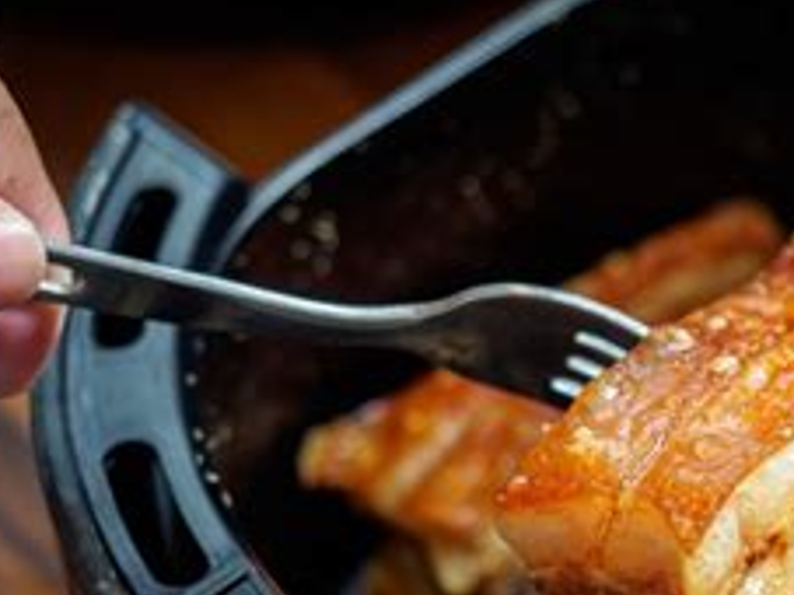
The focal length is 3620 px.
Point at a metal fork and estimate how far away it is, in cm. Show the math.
Pixel: (428, 330)
Endpoints: (43, 281), (624, 351)
Size in pixels = √((624 − 43)² + (351 − 281)²) = 585 px
True size ≈ 9.5 cm
Distance = focal length × true size ÷ size in pixels = 3620 × 9.5 ÷ 585 = 58.8 cm
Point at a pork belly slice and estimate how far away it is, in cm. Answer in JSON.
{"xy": [774, 446], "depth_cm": 54.9}
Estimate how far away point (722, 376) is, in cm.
55.7
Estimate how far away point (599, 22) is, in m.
0.68
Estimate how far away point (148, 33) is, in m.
0.85
